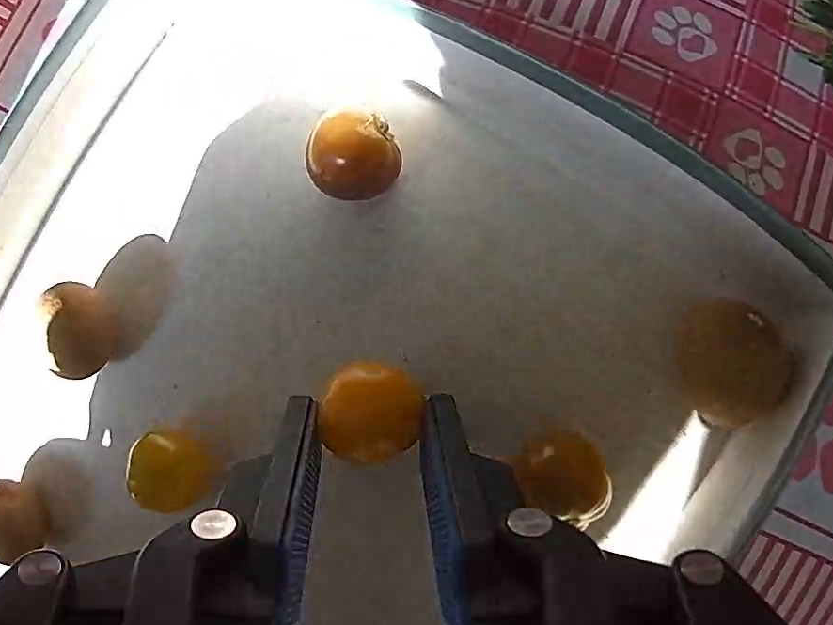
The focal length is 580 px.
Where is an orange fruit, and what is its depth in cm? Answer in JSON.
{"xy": [372, 406], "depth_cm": 11.6}
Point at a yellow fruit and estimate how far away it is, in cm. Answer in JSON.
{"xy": [733, 364], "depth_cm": 10.0}
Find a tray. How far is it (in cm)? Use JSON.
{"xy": [540, 244], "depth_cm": 13.2}
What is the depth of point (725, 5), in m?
0.13
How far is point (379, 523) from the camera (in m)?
0.13
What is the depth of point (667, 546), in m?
0.11
